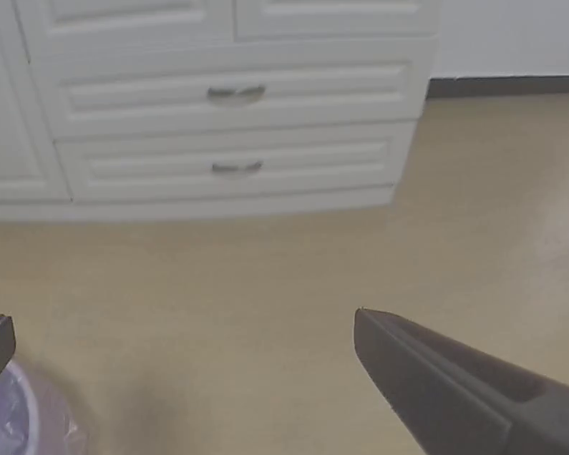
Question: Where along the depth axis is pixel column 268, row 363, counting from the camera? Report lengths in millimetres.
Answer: That's 685 mm.

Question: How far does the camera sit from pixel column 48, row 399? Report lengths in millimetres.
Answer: About 384 mm.

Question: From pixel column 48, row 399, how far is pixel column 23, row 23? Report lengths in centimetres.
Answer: Around 61.3 cm.

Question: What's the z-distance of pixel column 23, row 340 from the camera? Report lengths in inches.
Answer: The depth is 24.6 in.

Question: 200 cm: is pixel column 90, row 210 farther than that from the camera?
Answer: no

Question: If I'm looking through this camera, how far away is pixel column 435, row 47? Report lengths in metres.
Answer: 0.677 m, roughly.

